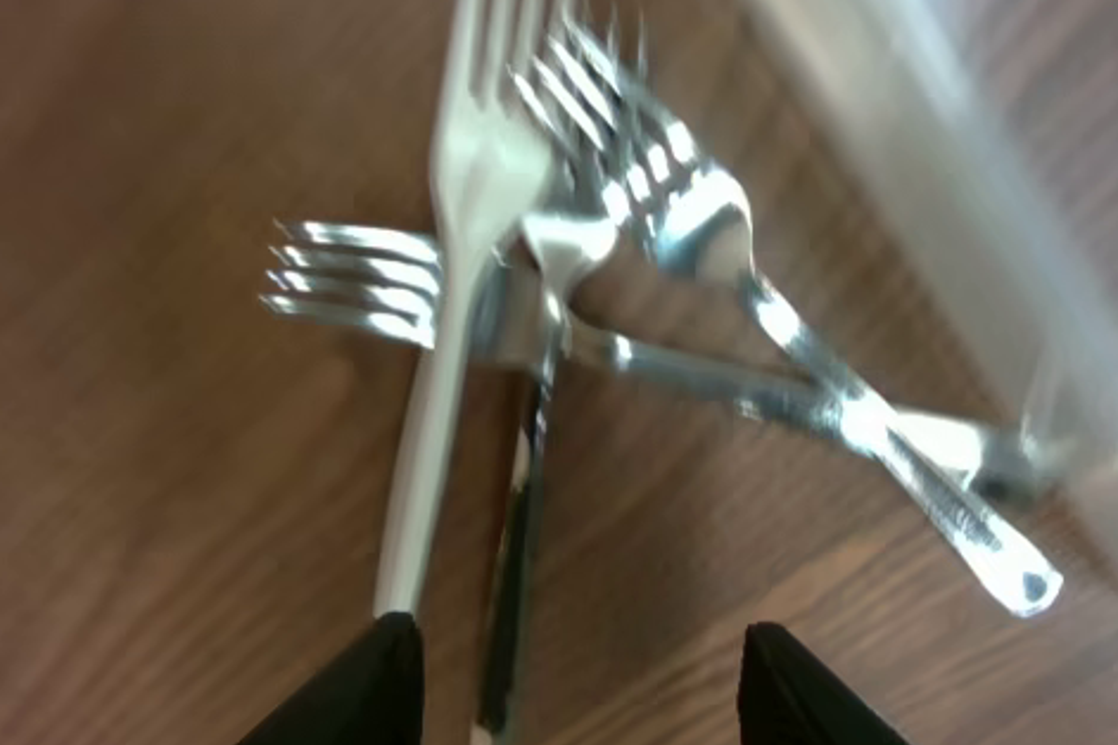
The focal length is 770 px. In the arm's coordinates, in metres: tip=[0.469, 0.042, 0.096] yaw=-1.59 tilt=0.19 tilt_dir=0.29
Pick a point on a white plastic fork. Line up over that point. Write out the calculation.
White plastic fork: pixel (494, 162)
Going straight down, the gripper lands at: (605, 397)
Offset right in the image ≈ -0.026 m
Offset up in the image ≈ 0.057 m
Image right, in the arm's axes = (cos(yaw), sin(yaw)) = (cos(-1.59), sin(-1.59)) = (-0.019, -1.000)
Image up, in the arm's axes = (-sin(yaw), cos(yaw)) = (1.000, -0.019)
Move = offset right · image right + offset up · image up = -0.026 · (-0.019, -1.000) + 0.057 · (1.000, -0.019) = (0.057, 0.025) m
New position = tip + move = (0.469, 0.042) + (0.057, 0.025) = (0.526, 0.067) m
Distance to move = √(0.057² + 0.025²) = 0.062 m
Already lined up (within 0.02 m)? 0.062 ≥ 0.02, so no
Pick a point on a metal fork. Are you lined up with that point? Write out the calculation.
Metal fork: pixel (357, 278)
Going straight down, the gripper lands at: (605, 397)
Offset right in the image ≈ -0.061 m
Offset up in the image ≈ 0.029 m
Image right, in the arm's axes = (cos(yaw), sin(yaw)) = (cos(-1.59), sin(-1.59)) = (-0.019, -1.000)
Image up, in the arm's axes = (-sin(yaw), cos(yaw)) = (1.000, -0.019)
Move = offset right · image right + offset up · image up = -0.061 · (-0.019, -1.000) + 0.029 · (1.000, -0.019) = (0.030, 0.060) m
New position = tip + move = (0.469, 0.042) + (0.030, 0.060) = (0.499, 0.102) m
Distance to move = √(0.030² + 0.060²) = 0.067 m
Lined up (within 0.02 m)? 0.067 ≥ 0.02, so no
